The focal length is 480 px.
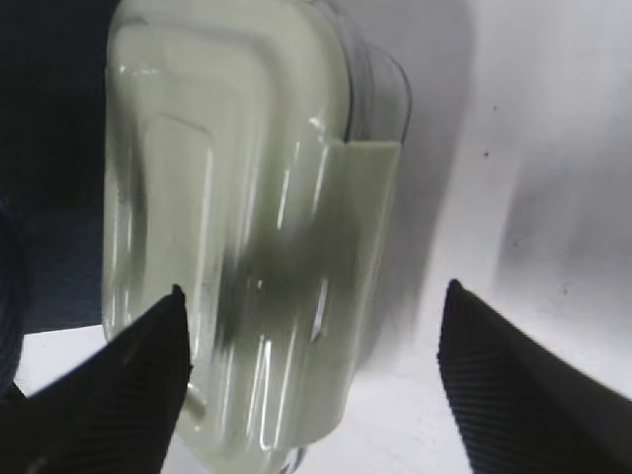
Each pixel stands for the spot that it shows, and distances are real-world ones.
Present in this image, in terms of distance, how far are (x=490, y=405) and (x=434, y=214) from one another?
0.263 feet

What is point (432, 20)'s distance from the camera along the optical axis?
15.6 cm

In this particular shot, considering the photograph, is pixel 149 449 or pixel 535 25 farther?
pixel 535 25

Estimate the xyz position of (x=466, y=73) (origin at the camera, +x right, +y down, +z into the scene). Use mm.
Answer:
(46, -45, 150)

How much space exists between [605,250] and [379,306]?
0.081 m

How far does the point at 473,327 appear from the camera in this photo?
0.099 m

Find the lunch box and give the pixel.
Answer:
[228, 197]

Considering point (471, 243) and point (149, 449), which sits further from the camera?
point (471, 243)

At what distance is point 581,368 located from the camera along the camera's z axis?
139 millimetres

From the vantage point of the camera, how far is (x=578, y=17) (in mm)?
128

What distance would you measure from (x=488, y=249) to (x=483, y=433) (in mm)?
68

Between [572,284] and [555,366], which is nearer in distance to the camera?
[555,366]

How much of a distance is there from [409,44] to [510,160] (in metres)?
0.052

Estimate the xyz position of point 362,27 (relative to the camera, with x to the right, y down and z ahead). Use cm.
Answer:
(1.6, -6.9, 17.4)

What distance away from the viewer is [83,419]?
0.069 meters

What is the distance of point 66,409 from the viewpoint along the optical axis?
7.1 centimetres

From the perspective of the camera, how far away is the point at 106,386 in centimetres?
7.7

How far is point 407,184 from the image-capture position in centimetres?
16.8
